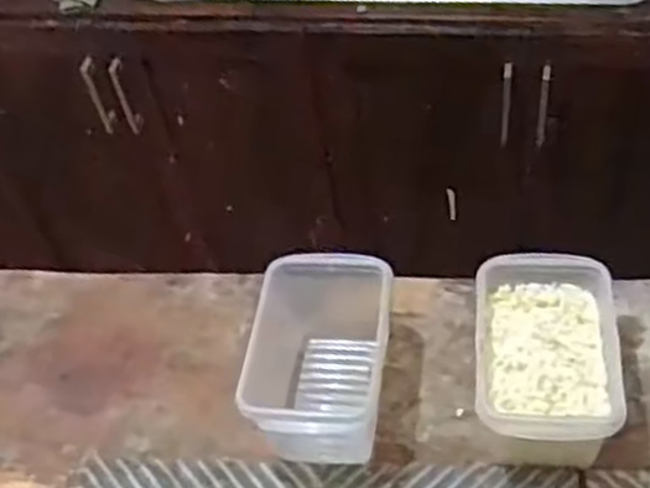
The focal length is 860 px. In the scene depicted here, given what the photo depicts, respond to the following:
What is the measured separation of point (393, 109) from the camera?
1.483 metres

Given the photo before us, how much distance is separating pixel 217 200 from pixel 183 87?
0.231 metres

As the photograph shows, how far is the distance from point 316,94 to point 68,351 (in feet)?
2.605

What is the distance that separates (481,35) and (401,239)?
0.425m

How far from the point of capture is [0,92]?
1579 millimetres

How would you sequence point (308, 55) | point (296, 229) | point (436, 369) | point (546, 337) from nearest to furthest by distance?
1. point (546, 337)
2. point (436, 369)
3. point (308, 55)
4. point (296, 229)

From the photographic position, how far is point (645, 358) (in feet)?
2.362

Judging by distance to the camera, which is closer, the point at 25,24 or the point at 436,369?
the point at 436,369

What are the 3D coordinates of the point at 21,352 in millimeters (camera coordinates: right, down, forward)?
(-279, 100, 825)

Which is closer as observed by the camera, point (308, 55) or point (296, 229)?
point (308, 55)

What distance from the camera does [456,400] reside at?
0.723 metres

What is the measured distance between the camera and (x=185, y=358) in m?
0.803

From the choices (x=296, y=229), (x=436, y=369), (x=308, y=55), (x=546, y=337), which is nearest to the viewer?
(x=546, y=337)

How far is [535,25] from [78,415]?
89.4 centimetres

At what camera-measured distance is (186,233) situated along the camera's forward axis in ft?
5.508

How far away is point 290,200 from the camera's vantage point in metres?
1.621

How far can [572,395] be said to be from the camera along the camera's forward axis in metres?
0.621

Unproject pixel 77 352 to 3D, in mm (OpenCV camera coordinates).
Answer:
(-228, 100, 821)

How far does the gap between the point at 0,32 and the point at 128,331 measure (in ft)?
2.813

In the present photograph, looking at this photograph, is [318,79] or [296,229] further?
[296,229]

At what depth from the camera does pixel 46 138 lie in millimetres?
1629

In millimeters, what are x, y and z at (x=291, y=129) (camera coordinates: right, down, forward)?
(-58, -205, 1551)

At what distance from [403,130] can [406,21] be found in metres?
0.210
